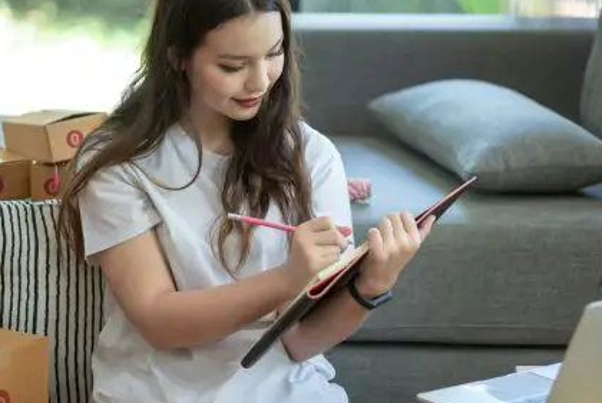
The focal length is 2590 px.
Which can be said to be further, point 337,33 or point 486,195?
point 337,33

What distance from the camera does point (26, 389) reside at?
3.50m

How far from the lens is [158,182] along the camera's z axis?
3409 millimetres

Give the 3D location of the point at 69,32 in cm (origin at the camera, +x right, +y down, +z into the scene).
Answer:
(-50, -36, 555)

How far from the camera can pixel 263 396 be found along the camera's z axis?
3389mm

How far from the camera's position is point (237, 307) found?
3.22 m

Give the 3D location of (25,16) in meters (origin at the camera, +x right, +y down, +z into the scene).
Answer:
(-0.59, -0.39, 5.54)

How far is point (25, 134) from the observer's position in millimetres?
4071

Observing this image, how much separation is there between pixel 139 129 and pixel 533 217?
86cm

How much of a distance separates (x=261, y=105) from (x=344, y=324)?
34 cm

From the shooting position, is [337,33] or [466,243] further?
[337,33]

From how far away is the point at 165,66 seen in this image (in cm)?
339

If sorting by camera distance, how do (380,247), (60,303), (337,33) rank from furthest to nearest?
(337,33) → (60,303) → (380,247)

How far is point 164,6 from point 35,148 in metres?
0.76

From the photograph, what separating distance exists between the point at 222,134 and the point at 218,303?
333 mm

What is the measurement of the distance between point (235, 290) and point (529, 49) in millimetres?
1897

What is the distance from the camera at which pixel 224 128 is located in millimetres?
3494

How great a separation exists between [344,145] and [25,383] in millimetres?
1467

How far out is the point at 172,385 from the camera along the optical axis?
3.38 meters

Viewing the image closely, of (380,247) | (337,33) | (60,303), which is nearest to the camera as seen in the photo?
(380,247)

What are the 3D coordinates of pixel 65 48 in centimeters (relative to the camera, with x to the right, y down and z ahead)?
(-51, -33, 558)

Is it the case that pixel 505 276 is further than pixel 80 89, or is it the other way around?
pixel 80 89

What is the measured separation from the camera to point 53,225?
12.3ft
